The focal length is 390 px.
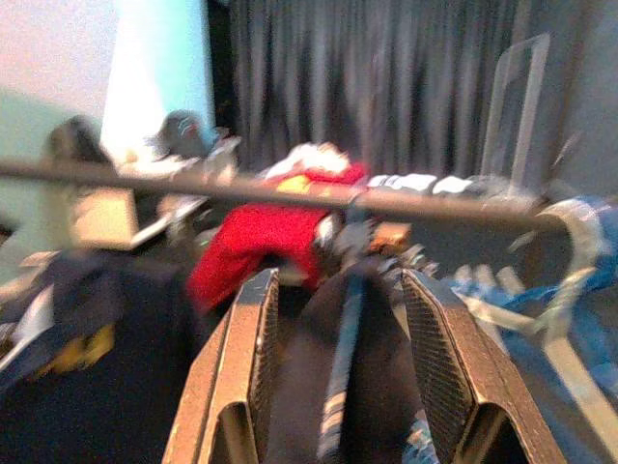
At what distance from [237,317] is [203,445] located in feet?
0.089

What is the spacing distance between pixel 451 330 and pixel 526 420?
20 mm

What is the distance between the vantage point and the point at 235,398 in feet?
0.225

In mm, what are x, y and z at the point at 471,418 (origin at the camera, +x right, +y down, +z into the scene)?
(28, 32, 69)

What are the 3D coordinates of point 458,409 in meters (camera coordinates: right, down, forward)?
(0.027, 0.032, 0.073)

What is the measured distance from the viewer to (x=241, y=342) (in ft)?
0.259

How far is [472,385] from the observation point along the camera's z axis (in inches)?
2.74

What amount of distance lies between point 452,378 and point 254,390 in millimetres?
37

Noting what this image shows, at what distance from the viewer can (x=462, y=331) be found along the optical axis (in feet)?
0.263

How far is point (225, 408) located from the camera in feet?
0.226

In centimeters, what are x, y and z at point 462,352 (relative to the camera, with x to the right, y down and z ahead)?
(2.9, 2.3, 7.6)

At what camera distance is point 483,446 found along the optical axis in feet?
0.236

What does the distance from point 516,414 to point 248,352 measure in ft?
0.154

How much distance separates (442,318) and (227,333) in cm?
4.5

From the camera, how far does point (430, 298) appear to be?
92 mm

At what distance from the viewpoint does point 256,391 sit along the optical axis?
0.070 metres

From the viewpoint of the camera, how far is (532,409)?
0.225 ft
